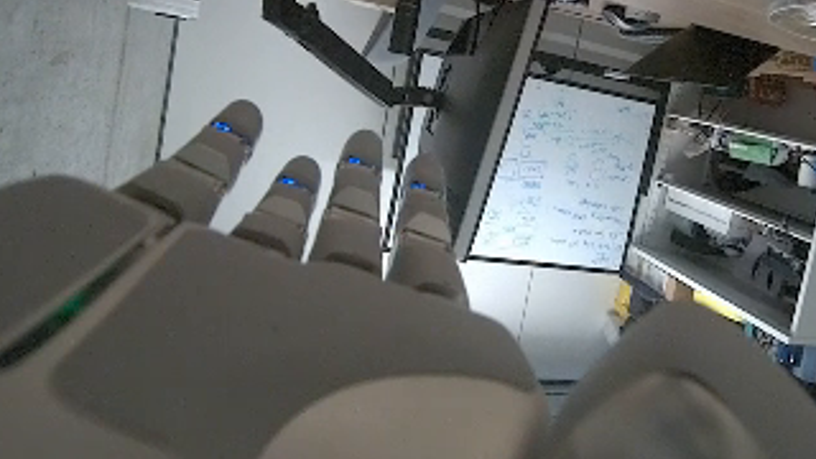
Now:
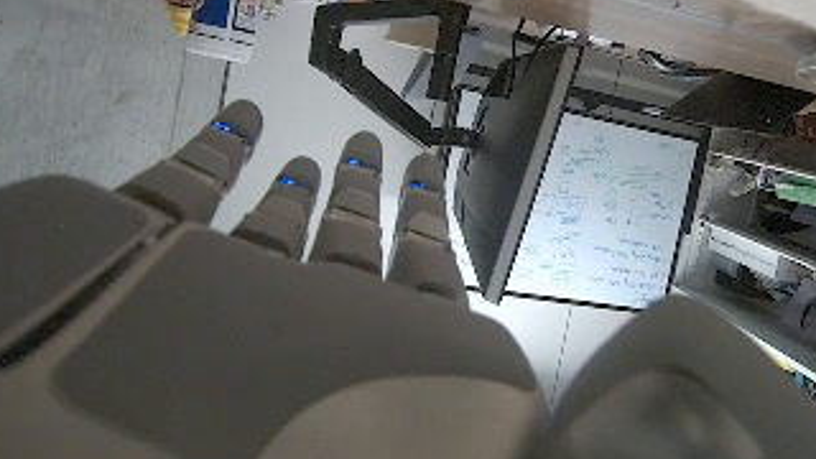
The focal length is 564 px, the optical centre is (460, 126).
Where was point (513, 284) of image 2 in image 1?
[478, 249]
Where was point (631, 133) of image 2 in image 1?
[592, 97]
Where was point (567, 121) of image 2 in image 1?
[530, 85]
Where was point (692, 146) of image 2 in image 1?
[650, 109]
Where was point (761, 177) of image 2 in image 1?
[715, 138]
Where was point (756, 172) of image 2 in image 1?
[710, 133]
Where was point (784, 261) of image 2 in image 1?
[736, 218]
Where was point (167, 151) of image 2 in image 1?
[120, 125]
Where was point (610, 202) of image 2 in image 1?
[571, 165]
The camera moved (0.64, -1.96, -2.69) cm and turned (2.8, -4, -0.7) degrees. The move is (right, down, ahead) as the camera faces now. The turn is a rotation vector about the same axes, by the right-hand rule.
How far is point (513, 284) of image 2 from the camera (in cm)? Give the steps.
Match in image 1: (478, 249)
Lens distortion: small, but non-square pixels can throw off triangulation
Estimated depth ~ 258.8 cm
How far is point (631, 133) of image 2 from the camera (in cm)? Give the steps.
Match in image 1: (592, 97)
Lens distortion: small
Corrected for the turn = (592, 97) rotated by (-2.8, 4, 0.7) degrees = (634, 126)
Parallax in y = 126 - 133 = -7 px, too small to triangulate
Estimated depth ~ 267.1 cm
